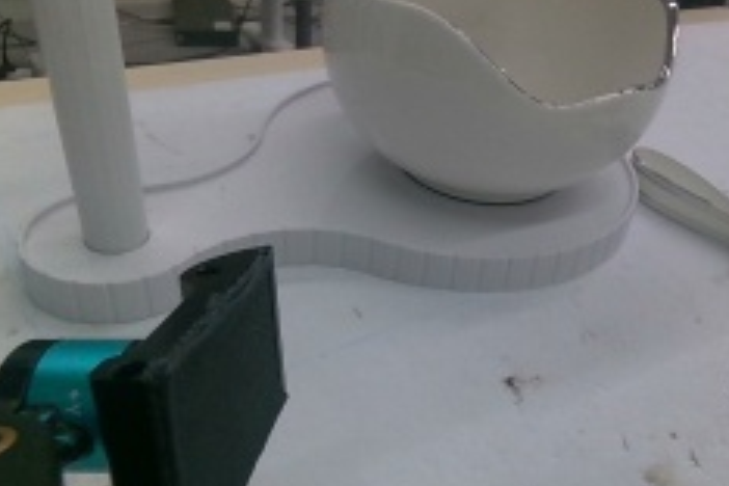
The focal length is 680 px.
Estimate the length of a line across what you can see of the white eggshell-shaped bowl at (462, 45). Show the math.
True size: about 13.0 cm
Edge pixels: (325, 56), (671, 56)
Size in the image = 671 - 325 = 346 px
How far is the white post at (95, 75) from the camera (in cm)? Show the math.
True size: about 1.9 cm
Edge pixels: (52, 85), (122, 70)
Size in the image = sqrt((122 - 52)^2 + (85 - 70)^2) = 72 px
Distance from the camera = focal length * true size / size in the image = 680 * 1.9 / 72 = 17.9 cm
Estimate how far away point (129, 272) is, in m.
0.211
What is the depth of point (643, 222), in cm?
30.4
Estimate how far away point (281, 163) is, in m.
0.274
